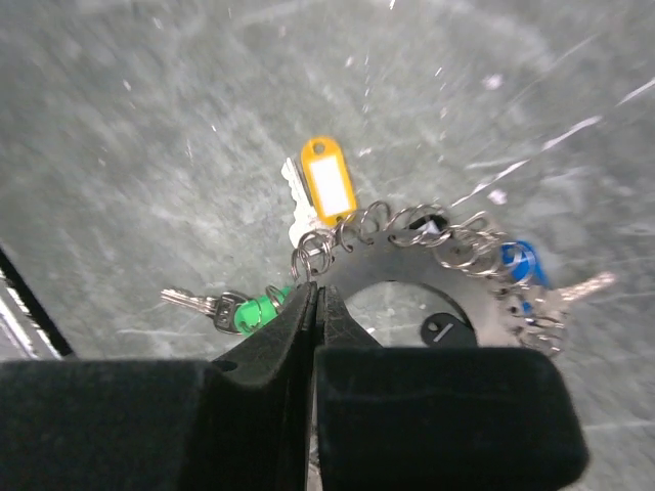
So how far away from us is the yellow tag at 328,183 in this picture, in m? About 0.214 meters from the camera.
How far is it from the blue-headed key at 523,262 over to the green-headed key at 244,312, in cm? My estimate is 15.5 centimeters.
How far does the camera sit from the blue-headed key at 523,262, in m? I'd estimate 0.214 meters.
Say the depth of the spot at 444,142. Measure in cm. It's about 21.1 centimeters away.
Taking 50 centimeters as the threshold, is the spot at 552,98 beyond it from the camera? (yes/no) No
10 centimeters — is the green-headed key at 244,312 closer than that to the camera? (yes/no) No
